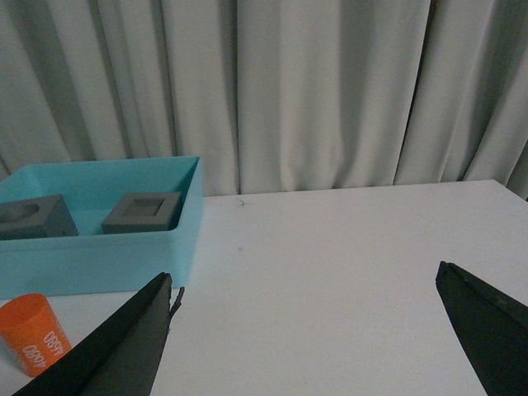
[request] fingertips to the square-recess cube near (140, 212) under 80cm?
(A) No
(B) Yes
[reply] B
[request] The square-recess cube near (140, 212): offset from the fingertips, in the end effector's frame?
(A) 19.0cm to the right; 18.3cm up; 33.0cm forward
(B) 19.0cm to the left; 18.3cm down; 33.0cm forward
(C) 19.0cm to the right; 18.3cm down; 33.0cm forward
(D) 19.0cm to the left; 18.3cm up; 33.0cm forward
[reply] B
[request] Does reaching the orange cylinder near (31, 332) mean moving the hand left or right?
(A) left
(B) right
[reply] A
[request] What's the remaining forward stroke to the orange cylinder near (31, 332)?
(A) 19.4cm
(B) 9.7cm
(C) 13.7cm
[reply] C
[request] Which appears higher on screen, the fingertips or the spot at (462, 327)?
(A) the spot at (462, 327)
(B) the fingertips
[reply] B
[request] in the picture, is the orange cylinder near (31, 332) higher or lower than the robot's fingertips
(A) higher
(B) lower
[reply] B
